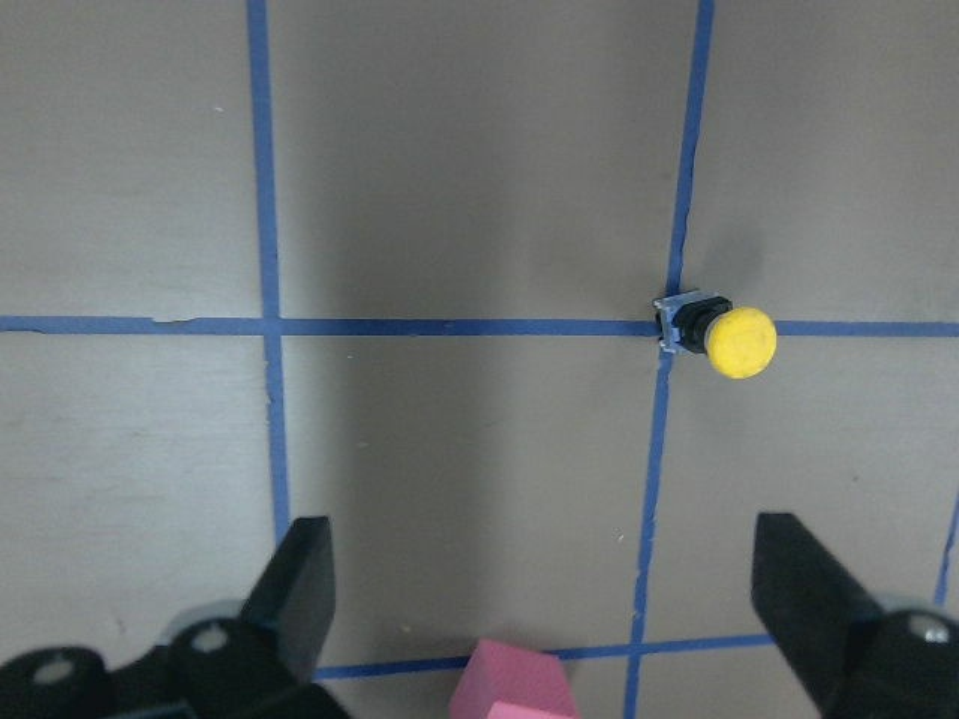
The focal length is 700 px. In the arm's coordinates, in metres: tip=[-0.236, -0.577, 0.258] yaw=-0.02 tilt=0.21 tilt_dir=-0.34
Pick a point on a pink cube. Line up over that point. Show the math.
Pink cube: pixel (511, 682)
Where the gripper would land: (432, 303)
Offset right in the image: about 0.038 m
Offset up in the image: about -0.244 m
Image right, in the arm's axes = (cos(yaw), sin(yaw)) = (cos(-0.02), sin(-0.02)) = (1.000, -0.020)
Image up, in the arm's axes = (-sin(yaw), cos(yaw)) = (0.020, 1.000)
Move = offset right * image right + offset up * image up = 0.038 * (1.000, -0.020) + (-0.244) * (0.020, 1.000) = (0.033, -0.245) m
New position = tip + move = (-0.236, -0.577) + (0.033, -0.245) = (-0.203, -0.822) m
Distance to move = sqrt(0.033^2 + (-0.245)^2) = 0.247 m
Lined up before the move (within 0.02 m)? 0.247 >= 0.02, so no
